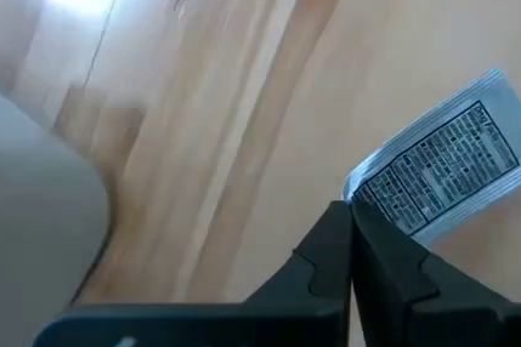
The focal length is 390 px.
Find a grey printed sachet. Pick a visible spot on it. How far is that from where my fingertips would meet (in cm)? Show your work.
Where the fingertips would meet: pixel (353, 223), depth ≈ 11.0 cm
Grey printed sachet: pixel (451, 168), depth ≈ 10.4 cm
Ahead = object depth - fingertip depth = 10.4 - 11.0 = -0.6 cm
Right of the fingertips ≈ 2.5 cm
Down from the fingertips ≈ -1.6 cm
Distance = sqrt(ahead^2 + right^2 + down^2) = sqrt((-0.6)^2 + 2.5^2 + (-1.6)^2) = 3.0 cm
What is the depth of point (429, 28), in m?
0.124
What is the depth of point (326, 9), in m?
0.135
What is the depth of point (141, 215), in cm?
14.6
